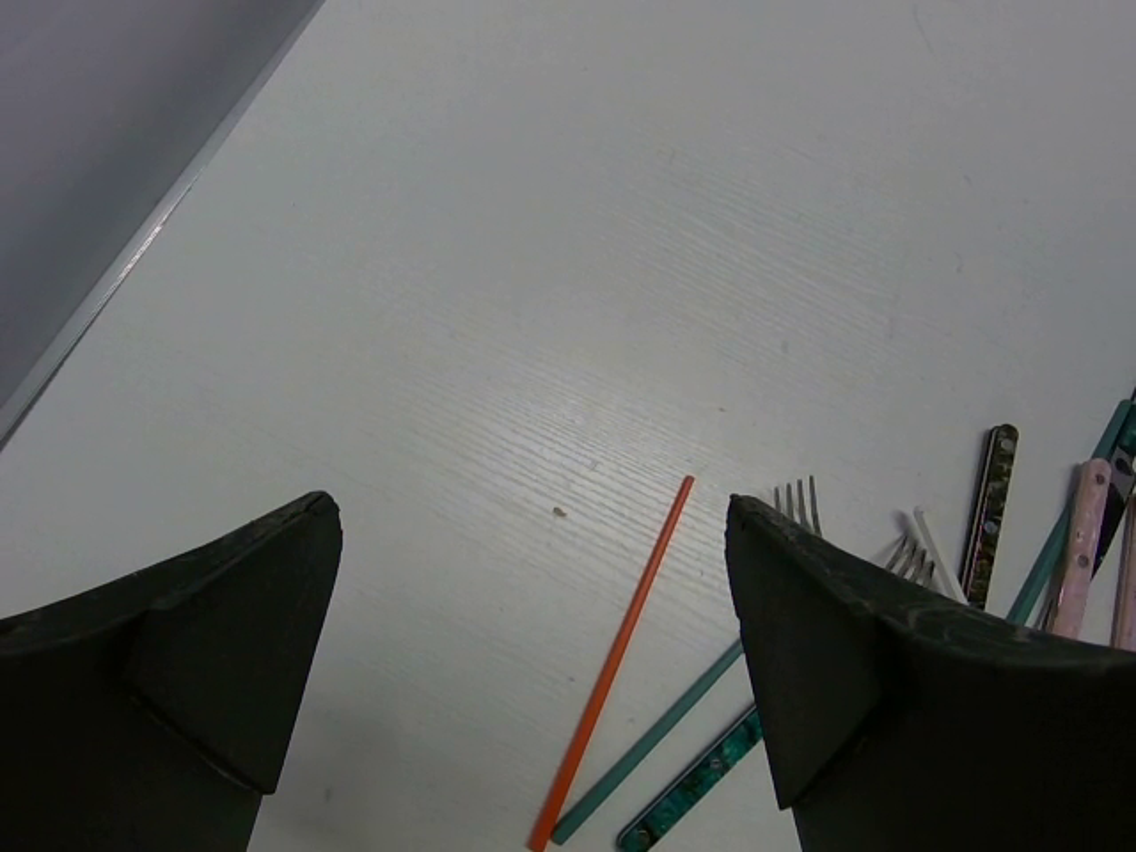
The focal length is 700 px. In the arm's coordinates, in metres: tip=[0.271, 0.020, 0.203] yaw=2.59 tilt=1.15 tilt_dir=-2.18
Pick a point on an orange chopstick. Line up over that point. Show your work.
Orange chopstick: pixel (574, 755)
Going straight down, the gripper lands at: (492, 569)
Error right in the image ≈ 0.040 m
Error up in the image ≈ -0.084 m
Image right, in the arm's axes = (cos(yaw), sin(yaw)) = (cos(2.59), sin(2.59)) = (-0.852, 0.524)
Image up, in the arm's axes = (-sin(yaw), cos(yaw)) = (-0.524, -0.852)
Move = error right × image right + error up × image up = 0.040 × (-0.852, 0.524) + (-0.084) × (-0.524, -0.852) = (0.010, 0.093) m
New position = tip + move = (0.271, 0.020) + (0.010, 0.093) = (0.281, 0.113) m
Distance to move = √(0.010² + 0.093²) = 0.094 m
Lined up before the move (within 0.02 m)? 0.094 ≥ 0.02, so no
